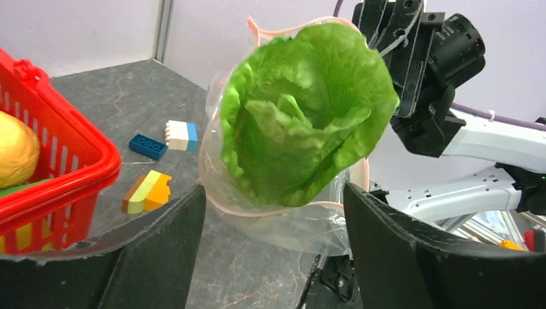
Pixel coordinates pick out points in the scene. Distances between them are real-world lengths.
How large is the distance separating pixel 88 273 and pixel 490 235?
1.08m

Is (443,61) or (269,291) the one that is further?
(269,291)

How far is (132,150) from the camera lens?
55.3cm

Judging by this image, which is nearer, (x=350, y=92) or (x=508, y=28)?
(x=350, y=92)

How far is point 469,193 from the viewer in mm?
442

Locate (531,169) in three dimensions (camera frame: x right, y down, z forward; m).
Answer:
(0.371, 0.021, 0.402)

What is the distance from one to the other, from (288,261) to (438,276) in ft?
1.54

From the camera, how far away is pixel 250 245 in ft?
1.62

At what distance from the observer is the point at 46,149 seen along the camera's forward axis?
26.6 cm

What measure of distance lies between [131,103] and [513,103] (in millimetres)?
868

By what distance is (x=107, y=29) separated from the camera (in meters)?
0.71

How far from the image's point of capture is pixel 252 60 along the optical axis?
12.4 cm

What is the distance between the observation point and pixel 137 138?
0.56 meters

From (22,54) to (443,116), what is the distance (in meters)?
0.79

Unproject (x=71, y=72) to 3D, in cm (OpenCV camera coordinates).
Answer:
(-50.9, -20.5, 67.9)

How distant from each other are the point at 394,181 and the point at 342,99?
0.73m

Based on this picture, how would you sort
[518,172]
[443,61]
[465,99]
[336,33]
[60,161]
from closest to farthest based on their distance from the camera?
1. [336,33]
2. [60,161]
3. [443,61]
4. [518,172]
5. [465,99]

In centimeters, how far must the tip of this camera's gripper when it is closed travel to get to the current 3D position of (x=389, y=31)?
17.2

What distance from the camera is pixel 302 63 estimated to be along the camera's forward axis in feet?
0.43

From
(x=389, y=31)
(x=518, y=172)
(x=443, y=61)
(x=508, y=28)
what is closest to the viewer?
(x=389, y=31)

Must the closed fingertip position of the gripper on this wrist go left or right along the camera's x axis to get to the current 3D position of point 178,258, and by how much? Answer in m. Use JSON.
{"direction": "left", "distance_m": 0.036}

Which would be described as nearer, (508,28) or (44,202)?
(44,202)

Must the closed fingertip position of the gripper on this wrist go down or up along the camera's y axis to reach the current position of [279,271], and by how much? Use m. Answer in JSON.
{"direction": "down", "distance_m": 0.182}

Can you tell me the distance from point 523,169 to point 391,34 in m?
0.37

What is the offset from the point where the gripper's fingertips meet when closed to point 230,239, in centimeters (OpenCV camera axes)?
(-8.0, 12.9, 34.0)

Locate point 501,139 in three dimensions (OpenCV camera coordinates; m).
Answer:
(0.298, -0.021, 0.366)

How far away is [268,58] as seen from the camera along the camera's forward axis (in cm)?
12.7
